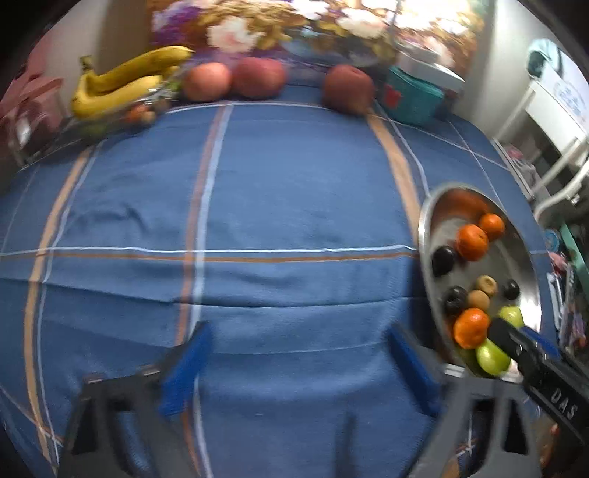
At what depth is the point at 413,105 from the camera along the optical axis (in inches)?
10.36

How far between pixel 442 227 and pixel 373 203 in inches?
3.46

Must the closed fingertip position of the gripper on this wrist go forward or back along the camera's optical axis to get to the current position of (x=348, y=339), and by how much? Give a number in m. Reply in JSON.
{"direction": "forward", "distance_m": 0.026}

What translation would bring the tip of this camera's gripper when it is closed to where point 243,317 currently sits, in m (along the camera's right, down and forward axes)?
(-0.039, 0.007, 0.023)

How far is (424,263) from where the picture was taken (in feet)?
0.51

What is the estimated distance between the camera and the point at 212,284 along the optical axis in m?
0.16

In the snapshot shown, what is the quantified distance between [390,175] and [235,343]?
0.23 meters

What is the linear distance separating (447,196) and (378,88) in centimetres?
26.4

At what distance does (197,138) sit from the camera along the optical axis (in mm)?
218

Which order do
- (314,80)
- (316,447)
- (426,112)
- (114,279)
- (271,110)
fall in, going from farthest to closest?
(314,80)
(426,112)
(271,110)
(114,279)
(316,447)

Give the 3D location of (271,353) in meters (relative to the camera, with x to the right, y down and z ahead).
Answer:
(-0.019, 0.066, 0.146)

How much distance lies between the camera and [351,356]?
0.15 metres

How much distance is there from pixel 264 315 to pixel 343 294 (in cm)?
6.1

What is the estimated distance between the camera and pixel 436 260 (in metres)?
0.18

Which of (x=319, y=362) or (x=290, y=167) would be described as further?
(x=290, y=167)

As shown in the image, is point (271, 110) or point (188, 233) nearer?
point (188, 233)

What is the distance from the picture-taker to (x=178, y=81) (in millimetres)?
227

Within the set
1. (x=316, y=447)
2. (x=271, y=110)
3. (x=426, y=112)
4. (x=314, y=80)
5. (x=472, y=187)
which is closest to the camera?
(x=316, y=447)

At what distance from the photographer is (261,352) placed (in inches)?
5.71

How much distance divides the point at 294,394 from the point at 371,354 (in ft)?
0.21

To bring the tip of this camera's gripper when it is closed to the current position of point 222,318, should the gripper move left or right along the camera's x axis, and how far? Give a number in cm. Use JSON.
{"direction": "left", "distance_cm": 5.4}

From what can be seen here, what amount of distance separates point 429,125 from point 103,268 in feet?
1.71

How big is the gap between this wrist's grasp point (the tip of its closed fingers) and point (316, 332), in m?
0.03

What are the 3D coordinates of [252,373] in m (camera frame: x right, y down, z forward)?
(-0.031, 0.079, 0.138)

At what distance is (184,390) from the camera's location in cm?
6.9

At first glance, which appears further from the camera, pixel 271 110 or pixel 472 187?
pixel 271 110

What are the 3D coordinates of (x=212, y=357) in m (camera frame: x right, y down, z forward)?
(-0.060, 0.069, 0.139)
